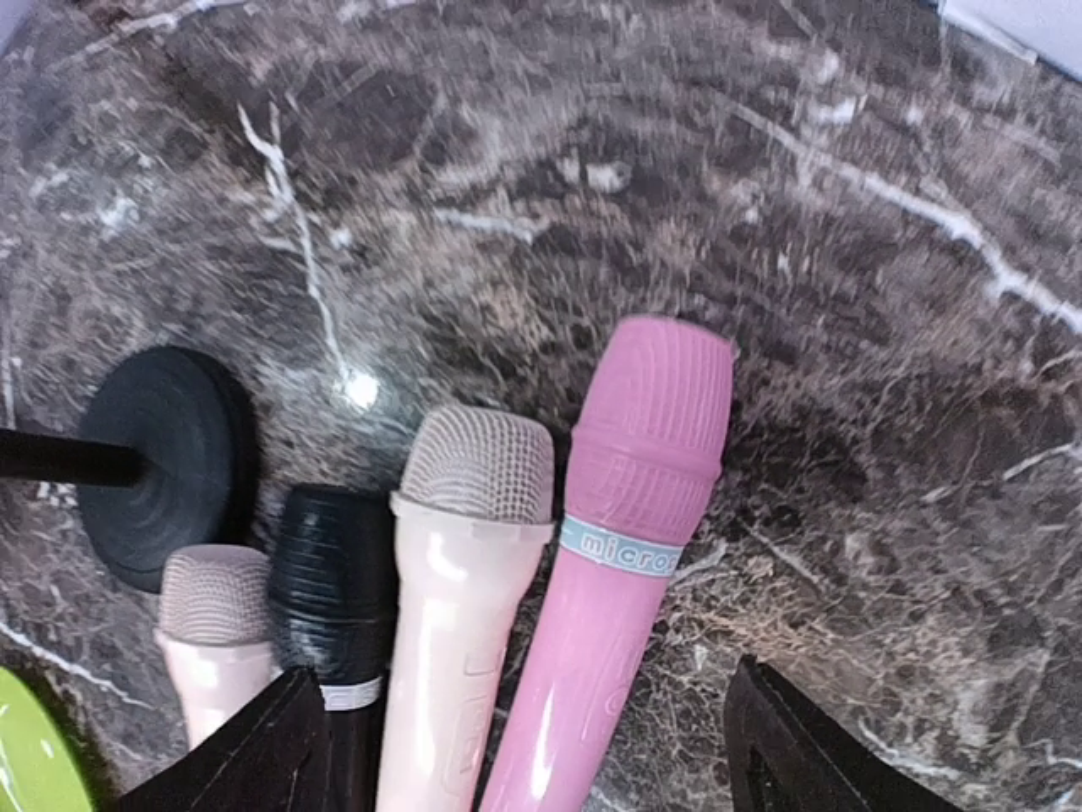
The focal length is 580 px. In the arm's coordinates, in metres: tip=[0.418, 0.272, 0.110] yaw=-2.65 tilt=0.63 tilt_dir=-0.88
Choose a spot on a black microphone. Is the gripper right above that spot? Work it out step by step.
Black microphone: at (332, 592)
Where the gripper would land: (561, 628)
Offset right in the image ≈ -0.067 m
Offset up in the image ≈ 0.009 m
Image right, in the arm's axes = (cos(yaw), sin(yaw)) = (cos(-2.65), sin(-2.65)) = (-0.882, -0.472)
Image up, in the arm's axes = (-sin(yaw), cos(yaw)) = (0.472, -0.882)
Move = offset right · image right + offset up · image up = -0.067 · (-0.882, -0.472) + 0.009 · (0.472, -0.882) = (0.063, 0.024) m
New position = tip + move = (0.418, 0.272) + (0.063, 0.024) = (0.481, 0.296) m
Length of the move = √(0.063² + 0.024²) = 0.067 m
Lined up (within 0.02 m)? 0.067 ≥ 0.02, so no
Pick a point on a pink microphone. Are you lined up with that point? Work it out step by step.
Pink microphone: at (644, 469)
Where the gripper would land: (561, 628)
Offset right in the image ≈ 0.023 m
Offset up in the image ≈ 0.045 m
Image right, in the arm's axes = (cos(yaw), sin(yaw)) = (cos(-2.65), sin(-2.65)) = (-0.882, -0.472)
Image up, in the arm's axes = (-sin(yaw), cos(yaw)) = (0.472, -0.882)
Move = offset right · image right + offset up · image up = 0.023 · (-0.882, -0.472) + 0.045 · (0.472, -0.882) = (0.001, -0.051) m
New position = tip + move = (0.418, 0.272) + (0.001, -0.051) = (0.419, 0.221) m
Length of the move = √(0.001² + (-0.051)²) = 0.051 m
Lined up (within 0.02 m)? 0.051 ≥ 0.02, so no
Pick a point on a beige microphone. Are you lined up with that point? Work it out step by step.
Beige microphone: at (212, 633)
Where the gripper would land: (561, 628)
Offset right in the image ≈ -0.113 m
Offset up in the image ≈ -0.010 m
Image right, in the arm's axes = (cos(yaw), sin(yaw)) = (cos(-2.65), sin(-2.65)) = (-0.882, -0.472)
Image up, in the arm's axes = (-sin(yaw), cos(yaw)) = (0.472, -0.882)
Move = offset right · image right + offset up · image up = -0.113 · (-0.882, -0.472) + (-0.010) · (0.472, -0.882) = (0.095, 0.062) m
New position = tip + move = (0.418, 0.272) + (0.095, 0.062) = (0.513, 0.334) m
Length of the move = √(0.095² + 0.062²) = 0.113 m
Lined up (within 0.02 m)? 0.113 ≥ 0.02, so no
